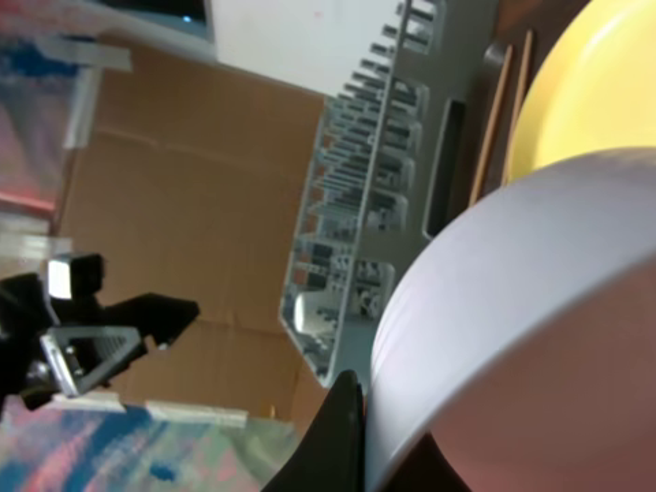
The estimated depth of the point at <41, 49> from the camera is 103.3 cm.
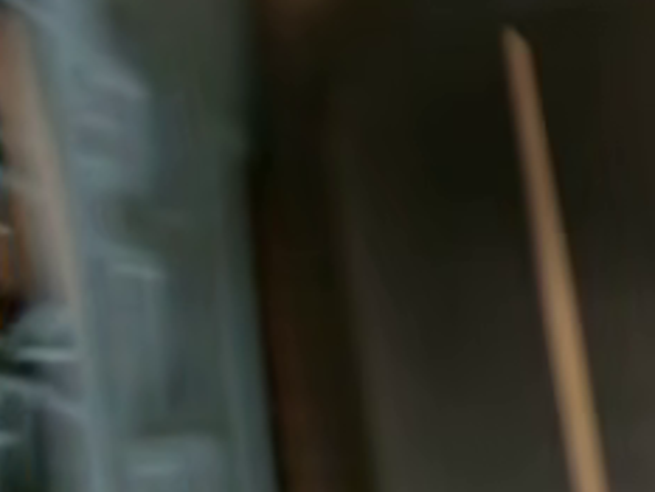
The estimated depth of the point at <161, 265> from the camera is 19.5 cm.
